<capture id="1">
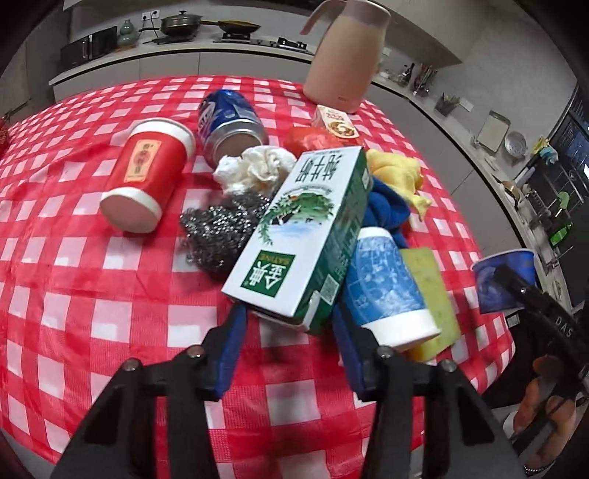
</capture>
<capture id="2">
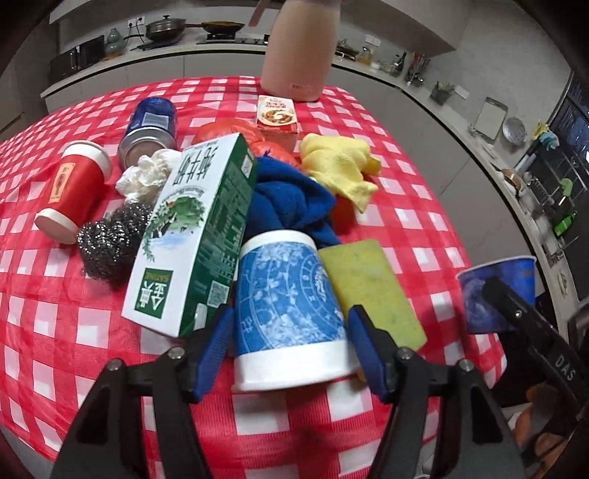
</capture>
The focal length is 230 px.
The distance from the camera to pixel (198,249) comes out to 102 millimeters.
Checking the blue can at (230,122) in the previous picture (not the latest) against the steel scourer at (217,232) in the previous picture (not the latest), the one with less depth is the steel scourer.
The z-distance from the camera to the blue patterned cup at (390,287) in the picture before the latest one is 118 millimeters.
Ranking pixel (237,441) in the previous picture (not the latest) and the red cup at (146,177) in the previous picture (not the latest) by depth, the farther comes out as the red cup at (146,177) in the previous picture (not the latest).
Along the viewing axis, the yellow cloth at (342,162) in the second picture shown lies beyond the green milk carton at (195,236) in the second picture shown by 88 millimeters.
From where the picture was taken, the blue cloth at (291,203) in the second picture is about 163 millimeters away.
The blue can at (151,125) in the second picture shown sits 152 millimeters from the camera.
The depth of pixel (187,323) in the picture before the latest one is 135 millimeters.
